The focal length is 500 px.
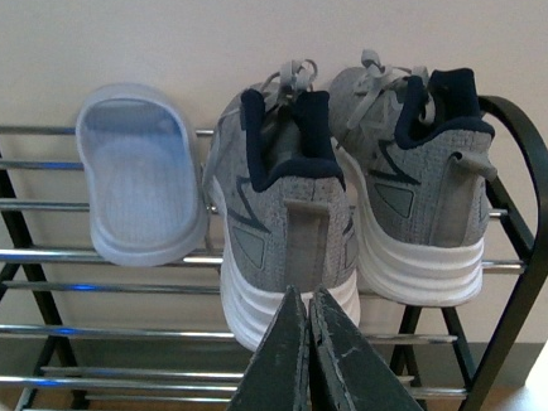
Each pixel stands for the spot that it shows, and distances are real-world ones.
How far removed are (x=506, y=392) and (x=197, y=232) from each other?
2.482ft

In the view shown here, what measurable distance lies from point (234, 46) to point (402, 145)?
23.7 cm

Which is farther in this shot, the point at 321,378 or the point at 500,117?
the point at 500,117

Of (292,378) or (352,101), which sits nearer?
(292,378)

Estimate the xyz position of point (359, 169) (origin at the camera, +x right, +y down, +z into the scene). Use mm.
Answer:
(53, -22, 312)

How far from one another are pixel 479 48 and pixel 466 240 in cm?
26.5

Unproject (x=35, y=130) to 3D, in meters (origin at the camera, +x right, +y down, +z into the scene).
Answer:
(-0.222, -0.070, 0.462)

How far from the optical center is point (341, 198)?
8.60 inches

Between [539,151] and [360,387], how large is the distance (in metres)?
0.302

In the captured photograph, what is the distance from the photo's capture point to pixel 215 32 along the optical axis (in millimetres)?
437

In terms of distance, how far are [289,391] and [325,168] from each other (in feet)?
0.465

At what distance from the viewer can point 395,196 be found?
26.6cm

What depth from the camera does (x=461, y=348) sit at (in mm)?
475

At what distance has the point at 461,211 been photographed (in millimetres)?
251

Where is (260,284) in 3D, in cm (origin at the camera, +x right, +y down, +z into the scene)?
(-0.6, 3.8, 24.3)

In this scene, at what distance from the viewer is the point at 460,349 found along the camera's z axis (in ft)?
1.554

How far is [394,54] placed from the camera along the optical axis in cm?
45.4

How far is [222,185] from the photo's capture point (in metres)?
0.323

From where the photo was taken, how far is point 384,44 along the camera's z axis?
448 millimetres

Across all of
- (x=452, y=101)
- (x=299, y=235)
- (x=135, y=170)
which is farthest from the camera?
(x=135, y=170)

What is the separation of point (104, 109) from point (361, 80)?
0.675 feet

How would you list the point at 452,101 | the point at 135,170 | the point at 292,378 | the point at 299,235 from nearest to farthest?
the point at 292,378, the point at 299,235, the point at 452,101, the point at 135,170

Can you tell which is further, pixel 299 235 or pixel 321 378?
pixel 299 235
